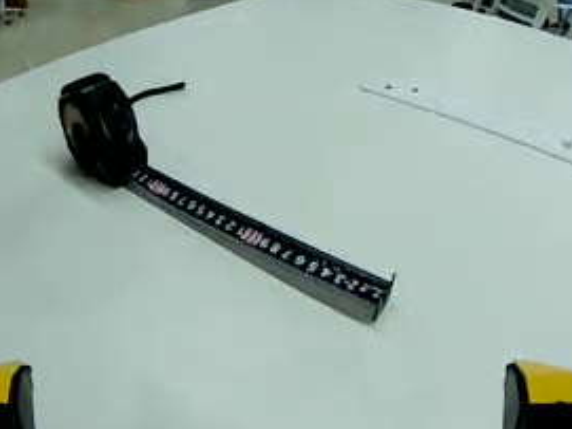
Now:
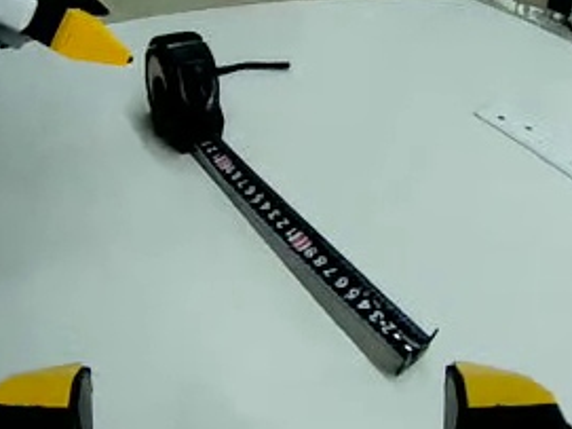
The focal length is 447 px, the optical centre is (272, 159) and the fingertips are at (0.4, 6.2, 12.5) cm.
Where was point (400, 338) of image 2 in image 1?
[366, 289]
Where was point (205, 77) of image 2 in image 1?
[122, 112]
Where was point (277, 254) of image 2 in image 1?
[236, 254]
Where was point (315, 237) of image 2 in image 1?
[264, 229]
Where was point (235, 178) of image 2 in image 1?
[174, 198]
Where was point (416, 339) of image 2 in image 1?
[380, 286]
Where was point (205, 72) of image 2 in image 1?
[121, 108]
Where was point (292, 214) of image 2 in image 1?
[236, 215]
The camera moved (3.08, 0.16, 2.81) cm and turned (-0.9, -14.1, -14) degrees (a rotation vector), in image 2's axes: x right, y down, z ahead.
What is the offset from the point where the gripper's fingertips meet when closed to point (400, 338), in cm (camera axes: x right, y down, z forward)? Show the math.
In image 1: (366, 289)
Lens distortion: too large to triangulate
Depth ≈ 21.1 cm
Right of the camera ≈ 6.6 cm
Down from the camera ≈ 9.2 cm
Offset = (right, down, depth) − fingertips = (6.6, 9.2, 21.1) − (0.4, 6.2, 12.5) = (6.2, 3.0, 8.6) cm
Is that point where the fingertips would close? no
